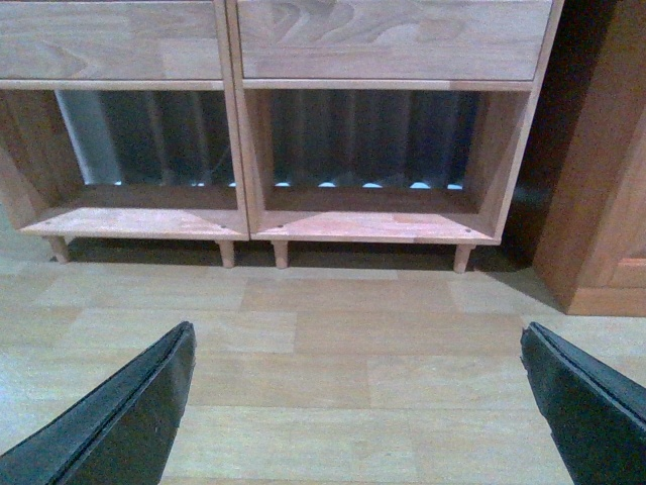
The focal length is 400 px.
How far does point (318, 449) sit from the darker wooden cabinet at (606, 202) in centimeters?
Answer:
70.5 cm.
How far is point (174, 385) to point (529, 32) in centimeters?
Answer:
85.0 cm.
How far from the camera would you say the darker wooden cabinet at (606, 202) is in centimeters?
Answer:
77.0 cm.
